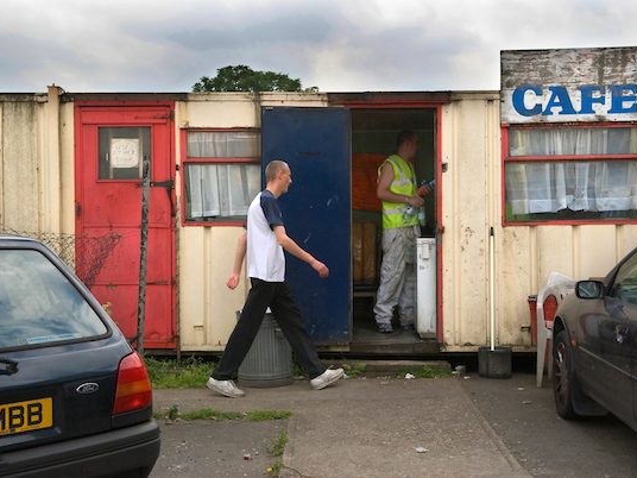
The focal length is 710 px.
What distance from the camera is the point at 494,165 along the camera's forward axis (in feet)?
23.8

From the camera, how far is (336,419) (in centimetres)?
555

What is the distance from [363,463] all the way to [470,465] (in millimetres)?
672

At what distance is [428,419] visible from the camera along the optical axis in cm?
553

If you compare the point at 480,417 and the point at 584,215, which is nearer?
the point at 480,417

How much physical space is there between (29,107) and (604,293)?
18.9ft

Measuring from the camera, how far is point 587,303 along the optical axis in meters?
5.06

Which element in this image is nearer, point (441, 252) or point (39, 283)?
point (39, 283)

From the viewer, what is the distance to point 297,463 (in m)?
4.54

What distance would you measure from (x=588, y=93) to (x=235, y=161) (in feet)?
12.0

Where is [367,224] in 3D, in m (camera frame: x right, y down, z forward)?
(0.70, -0.21, 10.07)

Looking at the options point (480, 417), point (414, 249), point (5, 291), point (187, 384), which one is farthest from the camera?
point (414, 249)

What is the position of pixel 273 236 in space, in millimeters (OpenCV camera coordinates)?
(-391, -26, 6237)

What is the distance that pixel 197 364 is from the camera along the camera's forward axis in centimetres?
733

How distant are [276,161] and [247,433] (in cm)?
252

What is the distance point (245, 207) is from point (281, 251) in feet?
4.27

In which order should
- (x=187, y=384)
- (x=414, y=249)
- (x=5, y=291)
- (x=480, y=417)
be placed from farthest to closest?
1. (x=414, y=249)
2. (x=187, y=384)
3. (x=480, y=417)
4. (x=5, y=291)

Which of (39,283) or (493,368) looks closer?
(39,283)

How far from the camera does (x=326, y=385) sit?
6.50 metres

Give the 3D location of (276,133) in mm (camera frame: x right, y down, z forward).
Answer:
(-422, -1051, 7108)

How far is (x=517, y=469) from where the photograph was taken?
438 centimetres

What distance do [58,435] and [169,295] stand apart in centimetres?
443

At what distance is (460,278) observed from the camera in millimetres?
7244
